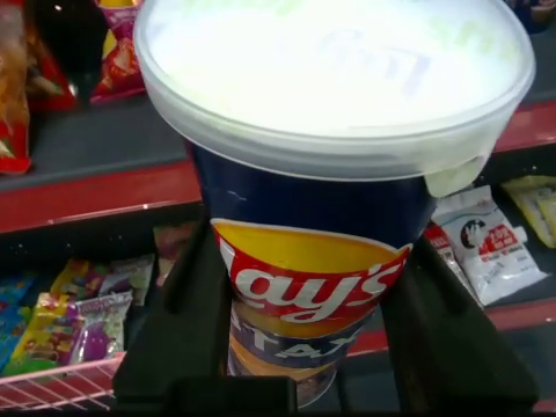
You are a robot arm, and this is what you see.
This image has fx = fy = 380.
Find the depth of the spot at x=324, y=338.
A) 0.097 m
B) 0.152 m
A

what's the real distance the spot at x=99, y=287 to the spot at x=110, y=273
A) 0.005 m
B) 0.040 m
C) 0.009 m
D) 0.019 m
B

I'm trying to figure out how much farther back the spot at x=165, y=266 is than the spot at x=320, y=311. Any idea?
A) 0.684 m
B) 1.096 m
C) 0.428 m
A

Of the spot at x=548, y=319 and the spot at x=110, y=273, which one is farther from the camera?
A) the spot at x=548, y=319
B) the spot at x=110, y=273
B

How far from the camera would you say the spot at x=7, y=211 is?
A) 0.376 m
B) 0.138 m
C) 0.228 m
A

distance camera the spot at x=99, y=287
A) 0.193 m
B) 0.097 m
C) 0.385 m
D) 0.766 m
D

